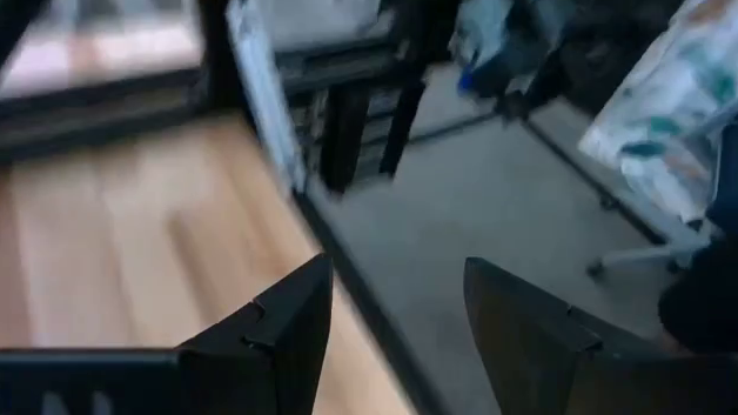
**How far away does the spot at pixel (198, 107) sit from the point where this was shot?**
Roughly 14.0 in.

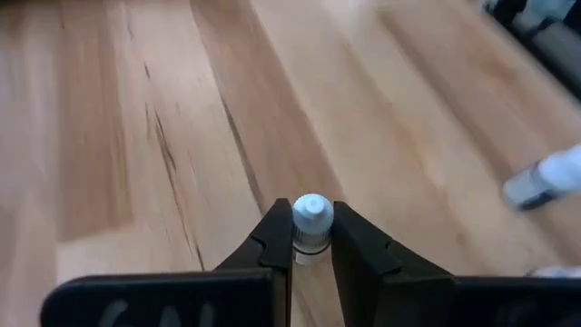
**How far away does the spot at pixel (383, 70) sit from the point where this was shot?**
Roughly 7.8 in.

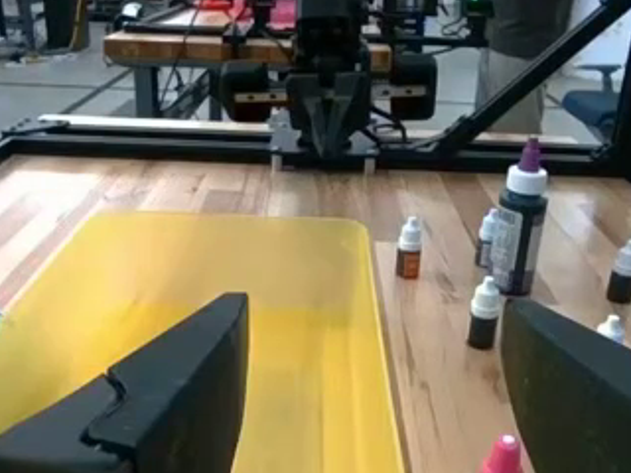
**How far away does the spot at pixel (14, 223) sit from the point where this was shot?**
Roughly 22.0 in.

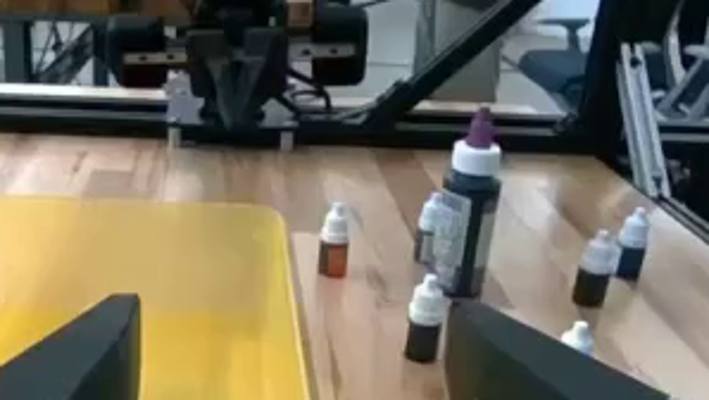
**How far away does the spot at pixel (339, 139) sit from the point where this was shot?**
Roughly 31.4 in.

